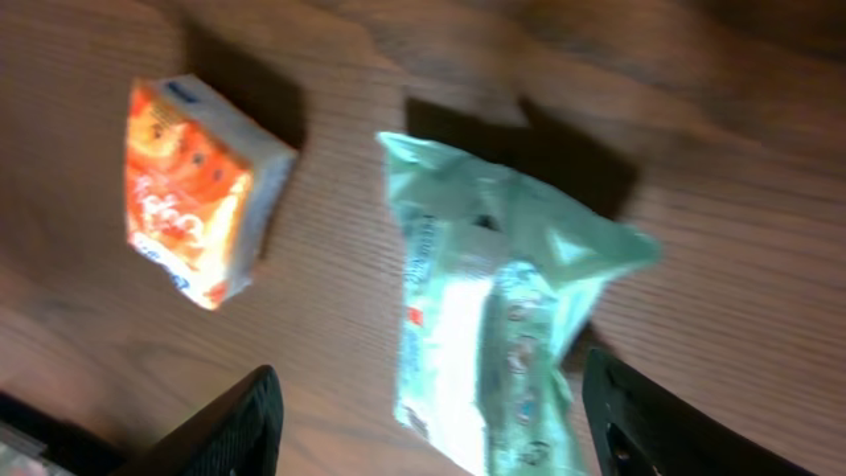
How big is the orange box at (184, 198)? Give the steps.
Real size ≈ 6.7 cm
Opposite edges: (159, 264), (224, 98)
Size in pixels = √((224 - 159)² + (264 - 98)²) = 178 px
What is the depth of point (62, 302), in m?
0.284
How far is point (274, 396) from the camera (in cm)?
9.3
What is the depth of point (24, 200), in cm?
23.9
